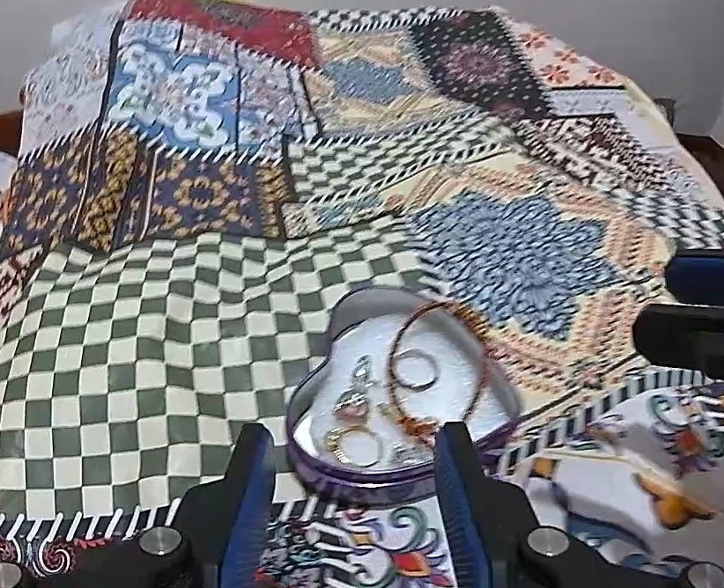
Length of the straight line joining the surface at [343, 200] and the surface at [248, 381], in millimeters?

193

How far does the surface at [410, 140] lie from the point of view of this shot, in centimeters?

49.2

